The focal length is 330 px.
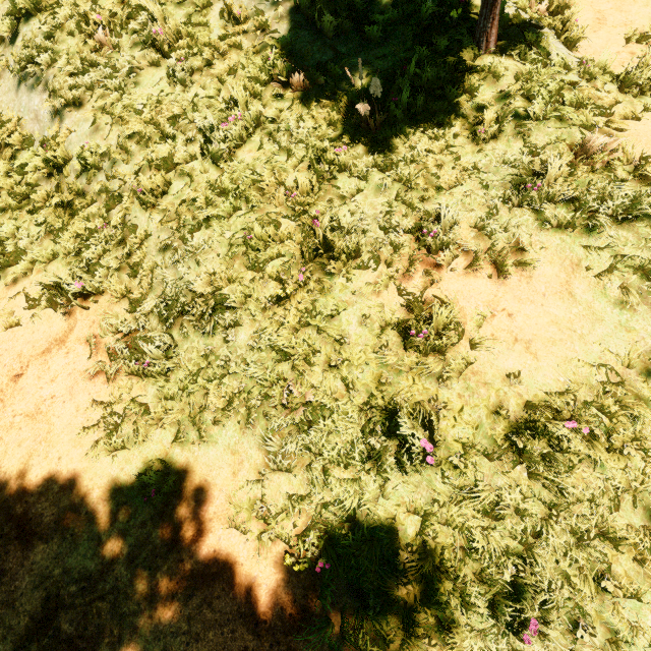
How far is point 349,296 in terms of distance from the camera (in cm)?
359

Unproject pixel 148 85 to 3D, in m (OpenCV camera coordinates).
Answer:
(-2.67, -3.60, 4.89)

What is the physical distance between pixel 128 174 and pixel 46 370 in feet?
9.15

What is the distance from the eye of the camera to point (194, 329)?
12.2 ft

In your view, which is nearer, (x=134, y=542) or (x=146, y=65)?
(x=134, y=542)

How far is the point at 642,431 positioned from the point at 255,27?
7000 millimetres

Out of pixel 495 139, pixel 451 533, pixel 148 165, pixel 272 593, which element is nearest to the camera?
pixel 451 533

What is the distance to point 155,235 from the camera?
416cm

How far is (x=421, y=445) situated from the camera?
283 cm

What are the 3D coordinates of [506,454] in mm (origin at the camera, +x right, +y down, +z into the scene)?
(1604, 1143, 2893)

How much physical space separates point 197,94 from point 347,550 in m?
6.09

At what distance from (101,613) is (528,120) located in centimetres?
682

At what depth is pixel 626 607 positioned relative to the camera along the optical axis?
250 centimetres

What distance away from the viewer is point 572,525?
2.61m

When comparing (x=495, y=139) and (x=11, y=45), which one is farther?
(x=11, y=45)

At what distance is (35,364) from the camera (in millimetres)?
4090

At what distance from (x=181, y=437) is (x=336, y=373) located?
1840mm

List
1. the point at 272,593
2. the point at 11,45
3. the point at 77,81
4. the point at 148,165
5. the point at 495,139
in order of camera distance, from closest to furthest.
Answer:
the point at 272,593, the point at 495,139, the point at 148,165, the point at 77,81, the point at 11,45

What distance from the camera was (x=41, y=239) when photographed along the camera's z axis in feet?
15.8

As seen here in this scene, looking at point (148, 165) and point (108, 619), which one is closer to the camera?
point (108, 619)

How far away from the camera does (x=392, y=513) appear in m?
2.92

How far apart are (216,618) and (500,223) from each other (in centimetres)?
480

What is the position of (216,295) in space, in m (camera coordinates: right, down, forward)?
(-1.24, -0.34, 3.69)
